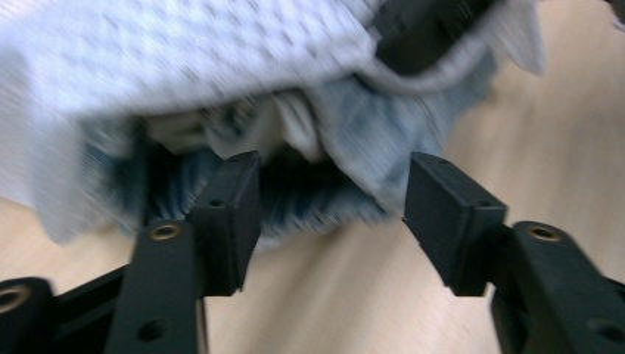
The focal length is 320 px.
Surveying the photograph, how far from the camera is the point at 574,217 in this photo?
195 millimetres

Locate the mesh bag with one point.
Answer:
(184,52)

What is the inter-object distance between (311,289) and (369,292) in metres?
0.03

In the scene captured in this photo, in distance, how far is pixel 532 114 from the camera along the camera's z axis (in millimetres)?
237

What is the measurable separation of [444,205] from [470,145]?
6.17 inches

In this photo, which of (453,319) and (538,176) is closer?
(453,319)

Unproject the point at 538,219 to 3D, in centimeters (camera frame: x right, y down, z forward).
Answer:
(13.8, 2.5, 19.4)

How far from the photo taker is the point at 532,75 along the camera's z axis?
25.9 cm

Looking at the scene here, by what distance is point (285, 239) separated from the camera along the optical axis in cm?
17.3

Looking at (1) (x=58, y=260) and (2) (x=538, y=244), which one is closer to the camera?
(2) (x=538, y=244)

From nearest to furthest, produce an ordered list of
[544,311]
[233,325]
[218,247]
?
[544,311] → [218,247] → [233,325]

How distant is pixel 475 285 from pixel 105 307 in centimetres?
8.3

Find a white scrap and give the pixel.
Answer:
(295,133)

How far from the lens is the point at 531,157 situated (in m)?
0.22

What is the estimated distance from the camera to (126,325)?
0.05 meters

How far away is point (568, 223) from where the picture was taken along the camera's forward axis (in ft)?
0.63

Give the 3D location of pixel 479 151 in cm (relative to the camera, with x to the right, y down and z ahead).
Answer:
(11.4, -1.8, 21.7)

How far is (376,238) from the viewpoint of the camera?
0.598 ft

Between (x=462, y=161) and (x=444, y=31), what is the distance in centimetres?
13.3
